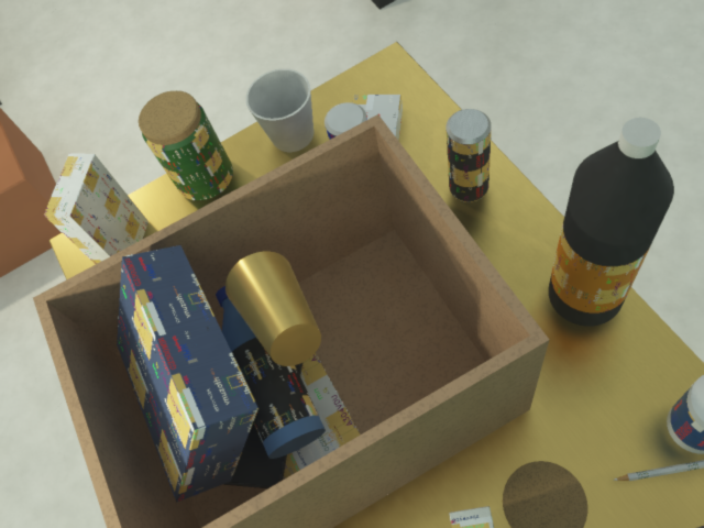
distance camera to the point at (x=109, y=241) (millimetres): 885
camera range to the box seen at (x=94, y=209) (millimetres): 847
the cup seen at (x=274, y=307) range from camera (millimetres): 638
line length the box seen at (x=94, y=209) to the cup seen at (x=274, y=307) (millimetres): 341
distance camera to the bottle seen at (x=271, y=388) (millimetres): 679
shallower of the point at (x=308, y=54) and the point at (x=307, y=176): point at (x=307, y=176)
